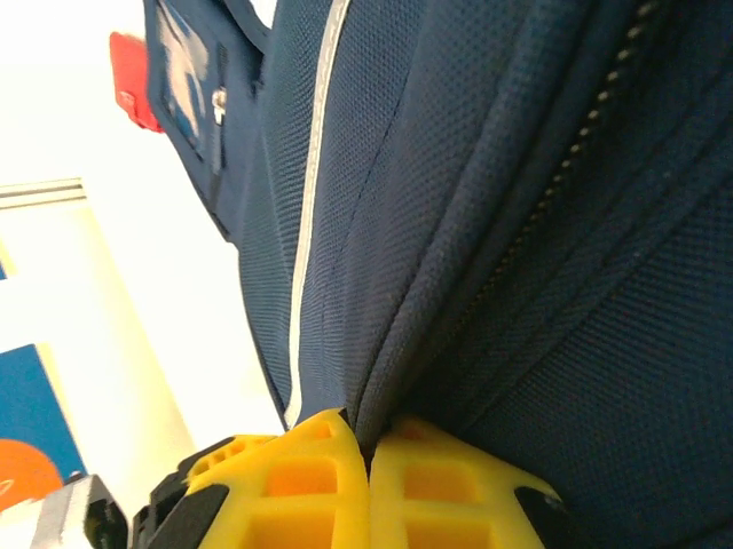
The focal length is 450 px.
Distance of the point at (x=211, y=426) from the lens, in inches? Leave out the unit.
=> 23.8
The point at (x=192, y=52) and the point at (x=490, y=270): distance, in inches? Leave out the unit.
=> 10.3
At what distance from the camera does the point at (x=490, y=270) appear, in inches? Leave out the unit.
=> 2.4
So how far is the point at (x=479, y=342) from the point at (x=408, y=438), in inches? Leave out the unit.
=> 0.9
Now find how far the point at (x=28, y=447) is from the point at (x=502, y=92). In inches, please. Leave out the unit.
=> 31.0
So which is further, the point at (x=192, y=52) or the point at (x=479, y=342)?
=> point at (x=192, y=52)
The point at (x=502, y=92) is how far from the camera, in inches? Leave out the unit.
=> 1.9
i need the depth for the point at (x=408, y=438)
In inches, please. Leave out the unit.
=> 3.1
